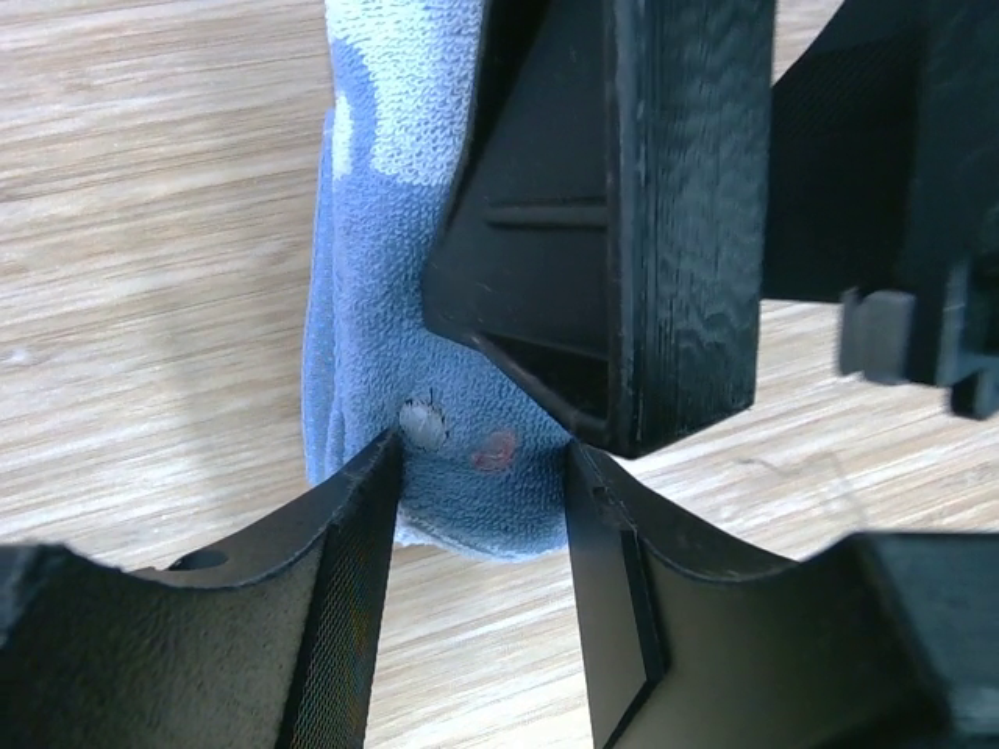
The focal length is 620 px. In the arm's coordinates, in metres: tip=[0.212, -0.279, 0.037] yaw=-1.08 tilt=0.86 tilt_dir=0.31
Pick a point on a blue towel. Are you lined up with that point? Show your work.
Blue towel: at (484, 451)
Where the gripper would land if it went straight down: (487, 452)
Offset right in the picture ≈ -0.003 m
Offset up in the picture ≈ 0.003 m
Picture right, in the arm's axes = (cos(yaw), sin(yaw)) = (cos(-1.08), sin(-1.08)) = (0.471, -0.882)
Picture up, in the arm's axes = (-sin(yaw), cos(yaw)) = (0.882, 0.471)
Move = offset right * picture right + offset up * picture up = -0.003 * (0.471, -0.882) + 0.003 * (0.882, 0.471) = (0.001, 0.004) m
Goal = tip + move = (0.212, -0.279) + (0.001, 0.004) = (0.213, -0.275) m
Length of the move = sqrt(0.001^2 + 0.004^2) = 0.004 m
Lined up (within 0.02 m)? 0.004 < 0.02, so yes
